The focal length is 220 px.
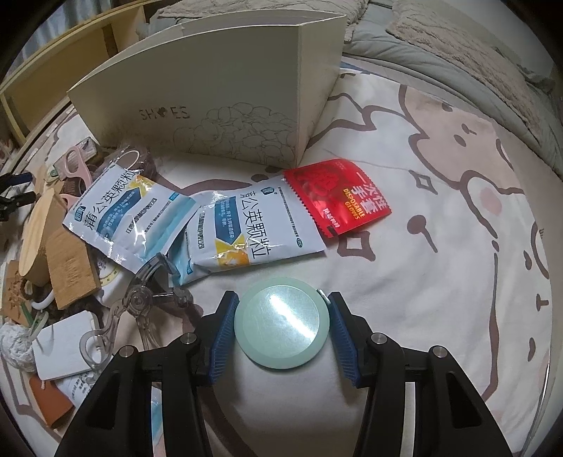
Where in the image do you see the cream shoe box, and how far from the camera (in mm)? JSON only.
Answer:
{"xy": [225, 102], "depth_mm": 125}

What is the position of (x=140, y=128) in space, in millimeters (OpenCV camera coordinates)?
(-147, -117, 165)

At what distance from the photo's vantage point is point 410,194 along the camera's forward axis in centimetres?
16.0

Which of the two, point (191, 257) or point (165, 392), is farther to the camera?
point (191, 257)

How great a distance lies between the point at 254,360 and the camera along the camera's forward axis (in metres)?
0.10

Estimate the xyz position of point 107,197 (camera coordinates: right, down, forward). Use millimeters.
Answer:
(-124, -31, 113)

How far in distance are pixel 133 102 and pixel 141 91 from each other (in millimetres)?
21

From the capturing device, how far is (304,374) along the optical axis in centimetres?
9.8

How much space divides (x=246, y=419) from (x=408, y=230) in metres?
0.16

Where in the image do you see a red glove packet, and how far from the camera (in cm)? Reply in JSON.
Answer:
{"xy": [338, 197], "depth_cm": 14.8}

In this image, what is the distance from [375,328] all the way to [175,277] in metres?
0.12

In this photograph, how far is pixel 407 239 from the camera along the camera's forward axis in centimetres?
13.9

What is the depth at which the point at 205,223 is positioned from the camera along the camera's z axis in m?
0.13

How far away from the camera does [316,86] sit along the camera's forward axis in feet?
0.47

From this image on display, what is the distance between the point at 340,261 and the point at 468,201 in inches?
6.57

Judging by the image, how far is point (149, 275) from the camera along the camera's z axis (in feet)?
0.33

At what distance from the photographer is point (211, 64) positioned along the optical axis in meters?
0.10

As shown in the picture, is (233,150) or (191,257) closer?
(191,257)

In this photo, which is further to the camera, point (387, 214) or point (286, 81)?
point (387, 214)

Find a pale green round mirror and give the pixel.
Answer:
(282,322)
